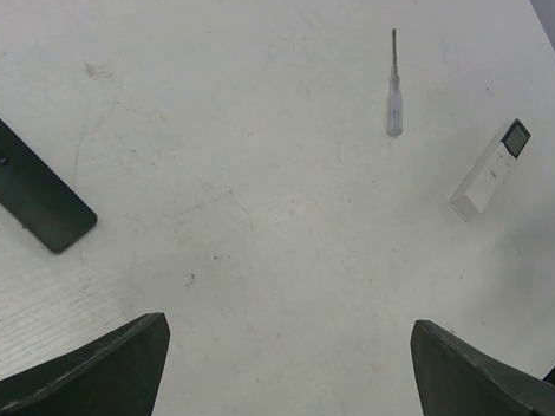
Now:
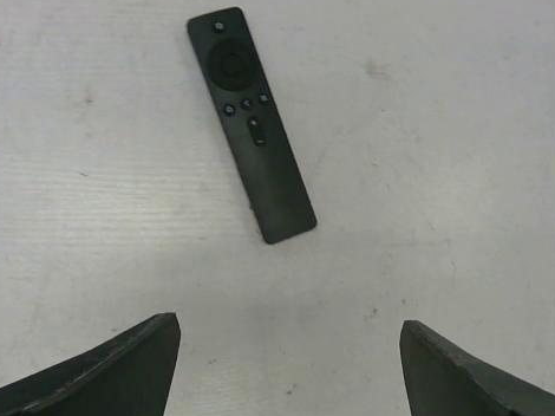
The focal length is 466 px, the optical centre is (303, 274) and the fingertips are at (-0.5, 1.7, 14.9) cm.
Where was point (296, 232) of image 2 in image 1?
[81, 233]
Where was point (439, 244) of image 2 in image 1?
[224, 197]
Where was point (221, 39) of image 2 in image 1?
out of view
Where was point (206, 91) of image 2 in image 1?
out of view
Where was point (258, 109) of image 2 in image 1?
out of view
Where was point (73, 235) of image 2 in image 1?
out of view
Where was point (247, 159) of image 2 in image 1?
out of view
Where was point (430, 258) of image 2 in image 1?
[221, 212]
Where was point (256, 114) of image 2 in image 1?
out of view
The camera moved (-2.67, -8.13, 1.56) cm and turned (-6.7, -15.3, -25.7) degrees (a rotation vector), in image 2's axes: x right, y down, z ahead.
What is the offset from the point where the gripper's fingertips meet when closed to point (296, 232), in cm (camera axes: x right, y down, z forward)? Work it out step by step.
Match in image 1: (81, 233)
Lens distortion: small
Without the rotation = (81, 233) rotated by (6.7, 15.3, 25.7) degrees = (260, 122)
Parallax in y = 122 - 232 = -110 px
Pixels from centre = 122 - 274 = -152 px
Depth = (focal length × move down - pixels from centre × move ahead) / parallax = (466 × (-8.13) - (-152) × 1.56) / (-110) = (-3788.58 - (-237.12)) / (-110) = -3551.46 / (-110) = 32.3 cm
Right of the camera = (x - centre x) × depth / focal length = (296 - 303) × 32.3 / 466 = -0.5 cm
Down from the camera = (y - centre y) × depth / focal length = (232 - 274) × 32.3 / 466 = -2.9 cm
Offset = (right, down, depth) - fingertips = (-0.5, -2.9, 32.3) - (-0.5, 1.7, 14.9) = (0.0, -4.6, 17.4) cm
Between the fingers? no
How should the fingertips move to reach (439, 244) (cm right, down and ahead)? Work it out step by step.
Match in image 1: (224, 197)
Lens distortion: small
Without the rotation = (224, 197) rotated by (6.7, 15.3, 25.7) degrees = (400, 141)
Parallax in y = 141 - 244 = -103 px
Pixels from centre = 141 - 274 = -133 px
Depth = (focal length × move down - pixels from centre × move ahead) / parallax = (466 × (-8.13) - (-133) × 1.56) / (-103) = (-3788.58 - (-207.48)) / (-103) = -3581.1 / (-103) = 34.8 cm
Right of the camera = (x - centre x) × depth / focal length = (439 - 303) × 34.8 / 466 = 10.2 cm
Down from the camera = (y - centre y) × depth / focal length = (244 - 274) × 34.8 / 466 = -2.2 cm
Offset = (right, down, depth) - fingertips = (10.2, -2.2, 34.8) - (-0.5, 1.7, 14.9) = (10.7, -3.9, 19.9) cm
Between the fingers? no
